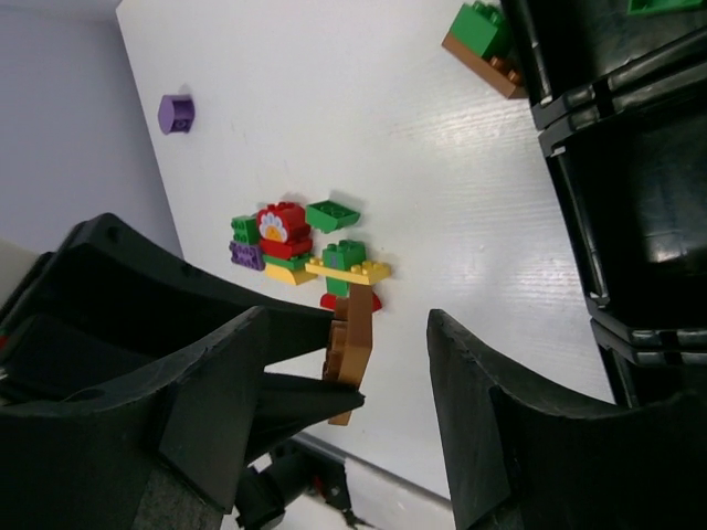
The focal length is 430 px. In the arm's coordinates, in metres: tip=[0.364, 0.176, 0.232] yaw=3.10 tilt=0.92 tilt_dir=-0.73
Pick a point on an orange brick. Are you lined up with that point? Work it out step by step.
Orange brick: pixel (354, 348)
Going straight down, the gripper lands at: (564, 224)
Error right in the picture ≈ -0.002 m
Error up in the picture ≈ -0.015 m
Picture right, in the arm's axes = (cos(yaw), sin(yaw)) = (cos(3.10), sin(3.10)) = (-0.999, 0.042)
Picture up, in the arm's axes = (-sin(yaw), cos(yaw)) = (-0.042, -0.999)
Move = error right · picture right + error up · picture up = -0.002 · (-0.999, 0.042) + (-0.015) · (-0.042, -0.999) = (0.003, 0.015) m
Goal = tip + move = (0.364, 0.176) + (0.003, 0.015) = (0.367, 0.191) m
Distance to move = √(0.003² + 0.015²) = 0.015 m
Lined up (within 0.02 m)? 0.015 < 0.02, so yes
